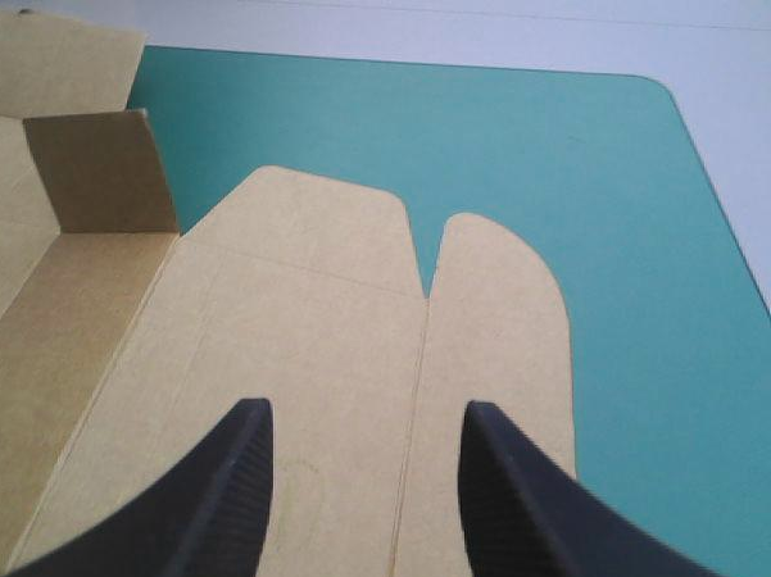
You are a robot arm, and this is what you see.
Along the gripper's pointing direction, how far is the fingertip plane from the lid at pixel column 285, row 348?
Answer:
27.9 centimetres
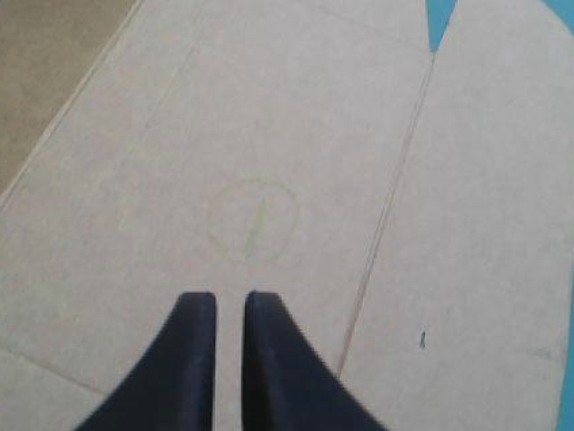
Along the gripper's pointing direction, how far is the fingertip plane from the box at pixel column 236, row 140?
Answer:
27.0 centimetres
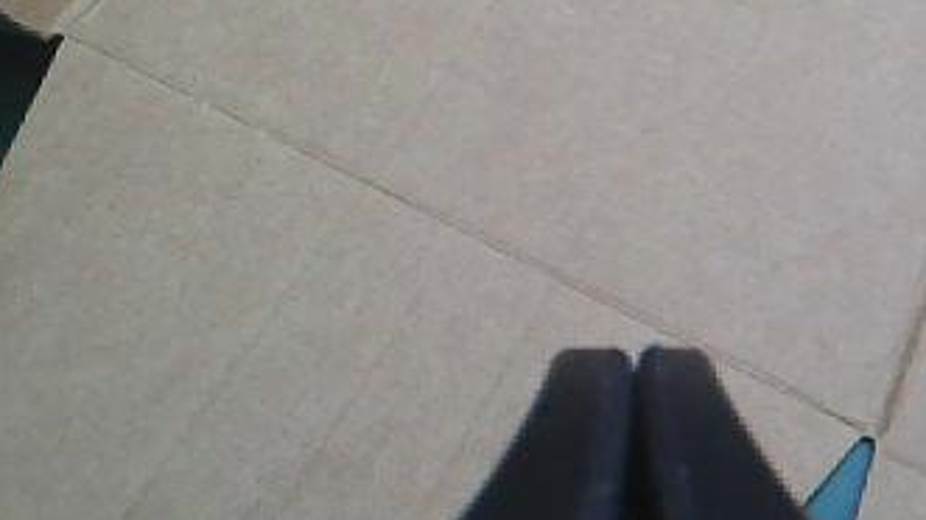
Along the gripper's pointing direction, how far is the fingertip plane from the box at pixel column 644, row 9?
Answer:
20.9 centimetres
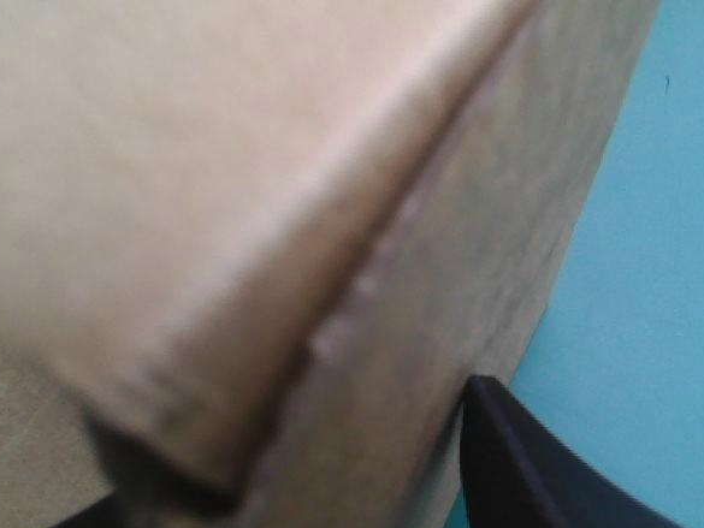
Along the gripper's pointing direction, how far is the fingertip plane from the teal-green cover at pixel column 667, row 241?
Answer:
11.0 centimetres
